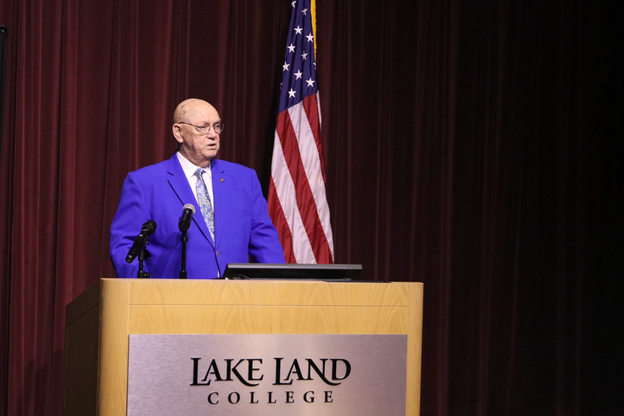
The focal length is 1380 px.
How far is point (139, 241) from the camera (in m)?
4.44
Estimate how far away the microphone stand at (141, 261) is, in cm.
463.3
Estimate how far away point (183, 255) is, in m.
4.86
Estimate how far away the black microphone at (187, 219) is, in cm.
481.6
